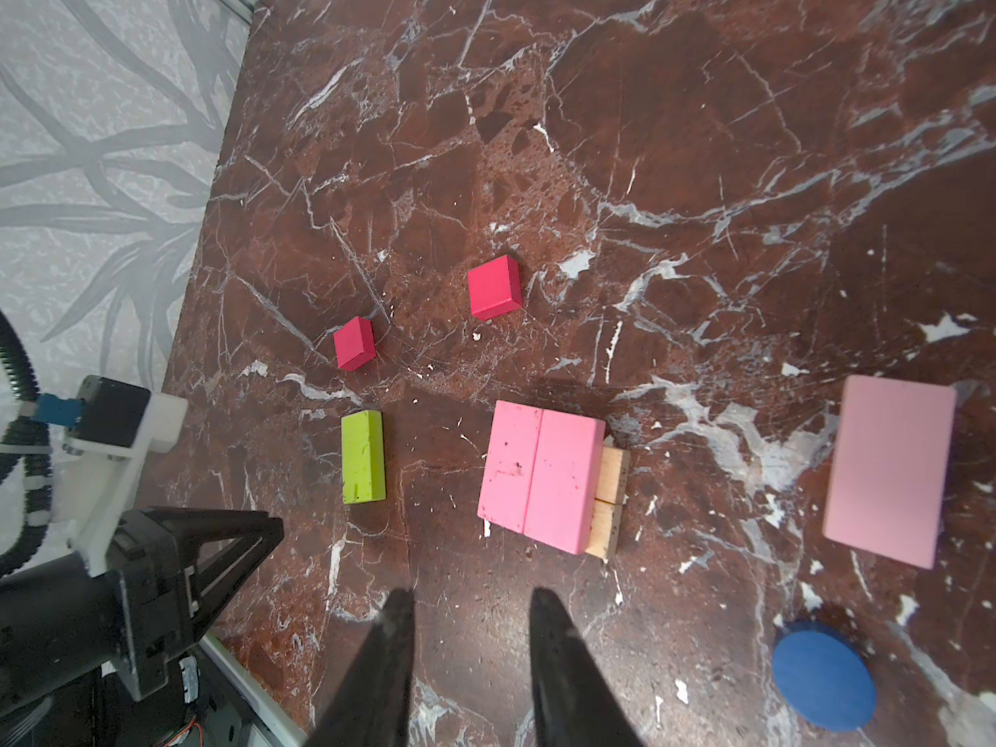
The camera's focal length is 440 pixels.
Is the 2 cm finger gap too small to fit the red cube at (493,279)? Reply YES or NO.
YES

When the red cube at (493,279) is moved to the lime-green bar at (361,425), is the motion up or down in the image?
down

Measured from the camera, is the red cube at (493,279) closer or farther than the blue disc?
farther

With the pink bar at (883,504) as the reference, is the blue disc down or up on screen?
down

